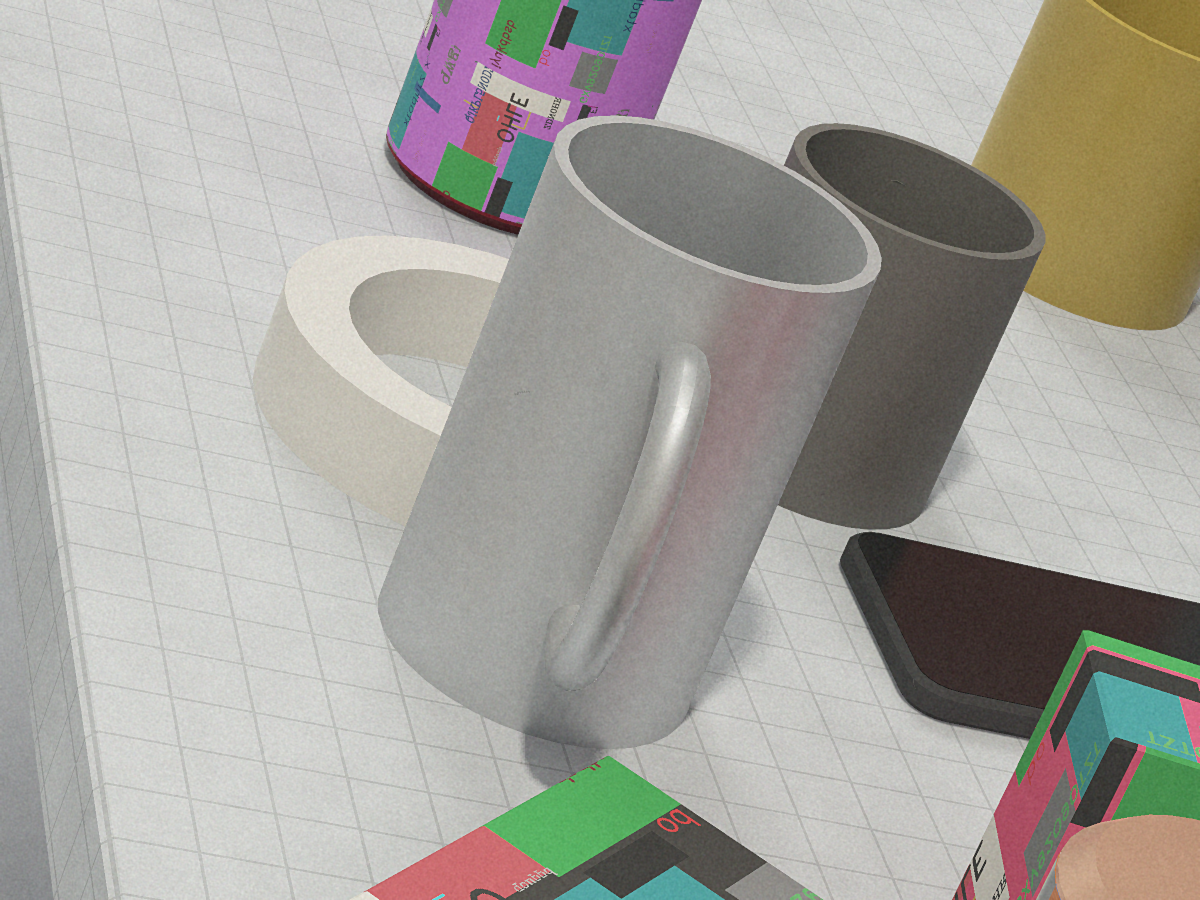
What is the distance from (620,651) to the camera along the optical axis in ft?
2.535

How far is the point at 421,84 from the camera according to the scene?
0.997m

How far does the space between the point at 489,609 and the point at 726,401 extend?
6.8 centimetres

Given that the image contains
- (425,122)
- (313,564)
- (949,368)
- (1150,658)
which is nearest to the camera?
(1150,658)

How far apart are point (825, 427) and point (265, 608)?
6.90 inches

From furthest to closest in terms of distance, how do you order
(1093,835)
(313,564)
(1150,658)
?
(313,564), (1150,658), (1093,835)

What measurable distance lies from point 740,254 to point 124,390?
0.481 ft

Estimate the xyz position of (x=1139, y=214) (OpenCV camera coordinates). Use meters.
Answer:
(0.154, -0.067, 1.080)

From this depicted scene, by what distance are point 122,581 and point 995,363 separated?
340 mm

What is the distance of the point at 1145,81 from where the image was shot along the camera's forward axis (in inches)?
41.88

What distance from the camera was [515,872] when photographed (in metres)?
0.675

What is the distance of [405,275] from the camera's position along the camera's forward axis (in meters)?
0.899

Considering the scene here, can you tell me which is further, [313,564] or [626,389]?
[313,564]

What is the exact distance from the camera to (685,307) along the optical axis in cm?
73.6

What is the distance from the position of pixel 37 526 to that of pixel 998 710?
0.218m

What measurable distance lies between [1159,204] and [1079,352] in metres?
0.050

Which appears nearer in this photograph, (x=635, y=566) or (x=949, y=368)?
(x=635, y=566)

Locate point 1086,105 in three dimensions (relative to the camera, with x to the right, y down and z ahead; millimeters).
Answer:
(138, -98, 1073)

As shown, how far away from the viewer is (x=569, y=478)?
755mm

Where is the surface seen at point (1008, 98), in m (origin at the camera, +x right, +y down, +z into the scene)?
(0.119, -0.102, 1.101)

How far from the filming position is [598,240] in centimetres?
73.9

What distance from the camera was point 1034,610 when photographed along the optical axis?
89.6cm
